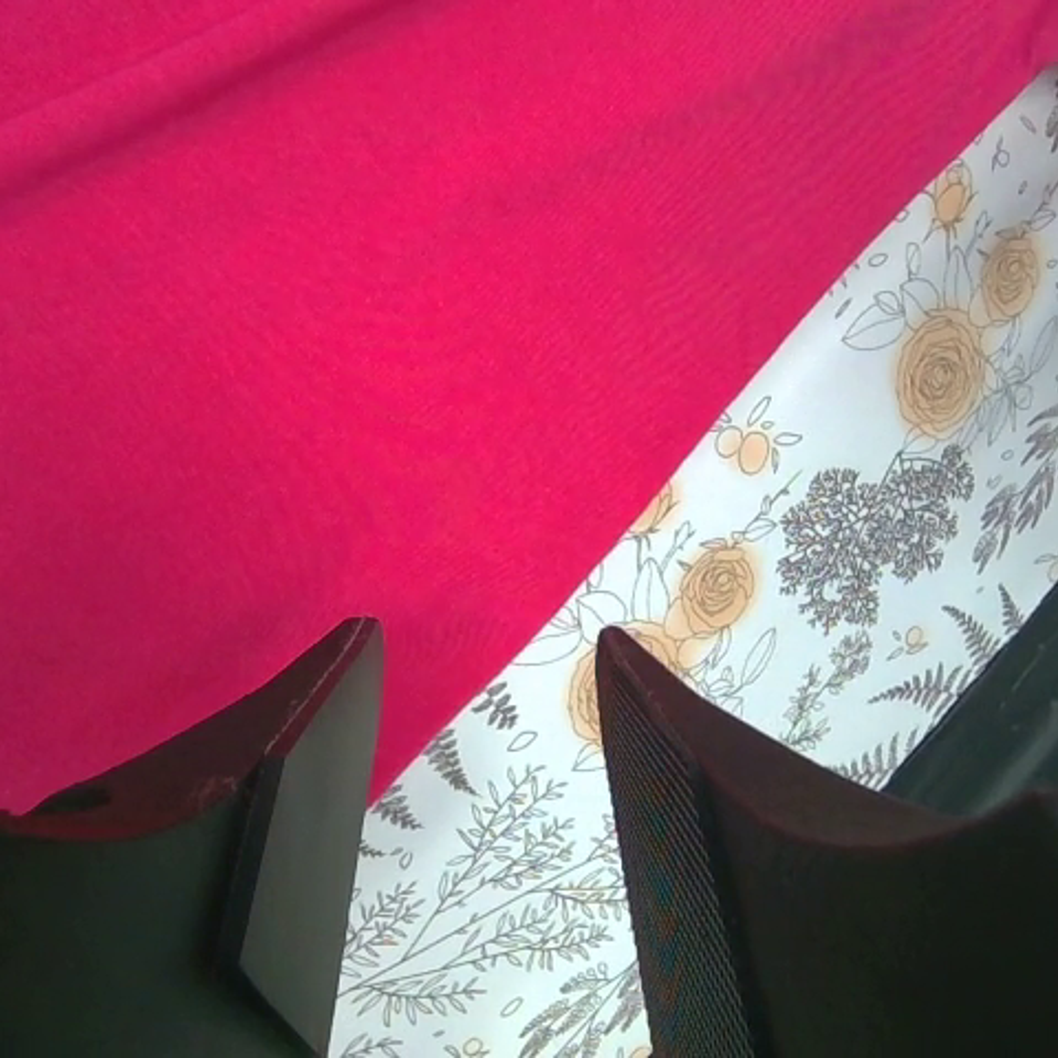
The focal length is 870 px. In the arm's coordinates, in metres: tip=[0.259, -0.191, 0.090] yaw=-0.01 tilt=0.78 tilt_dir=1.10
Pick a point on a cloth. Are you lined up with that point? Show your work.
Cloth: pixel (1008, 331)
Where the gripper would land if lowered straight down: (364, 555)
Gap right in the picture ≈ 0.223 m
Gap up in the picture ≈ 0.060 m
Picture right, in the arm's axes = (cos(yaw), sin(yaw)) = (cos(-0.01), sin(-0.01)) = (1.000, -0.010)
Picture up, in the arm's axes = (-sin(yaw), cos(yaw)) = (0.010, 1.000)
Move = gap right × picture right + gap up × picture up = 0.223 × (1.000, -0.010) + 0.060 × (0.010, 1.000) = (0.224, 0.058) m
New position = tip + move = (0.259, -0.191) + (0.224, 0.058) = (0.483, -0.133) m
Distance to move = √(0.224² + 0.058²) = 0.231 m
Lined up (within 0.02 m)? 0.231 ≥ 0.02, so no
